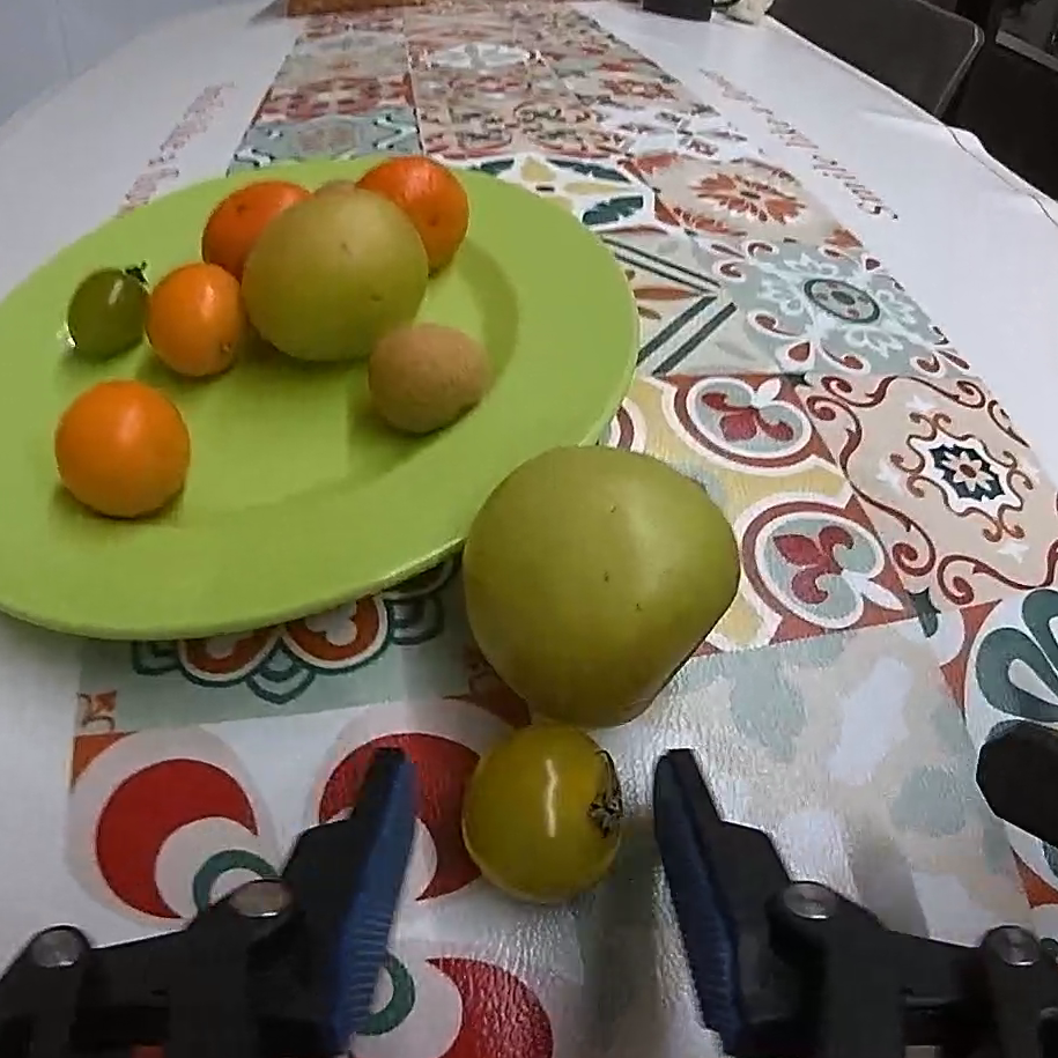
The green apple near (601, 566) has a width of 4 cm.
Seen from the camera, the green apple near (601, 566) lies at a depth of 11 cm.
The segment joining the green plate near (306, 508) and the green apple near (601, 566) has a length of 8 cm.
